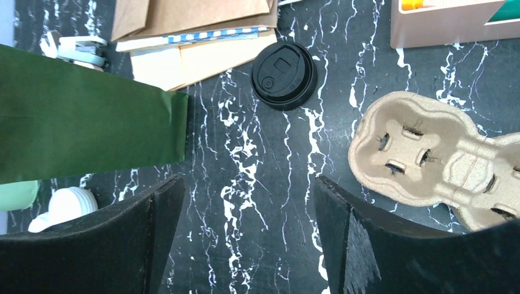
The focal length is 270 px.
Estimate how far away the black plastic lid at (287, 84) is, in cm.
35.5
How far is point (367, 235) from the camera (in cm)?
7.6
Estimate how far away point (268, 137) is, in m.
0.386
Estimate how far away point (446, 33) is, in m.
0.287
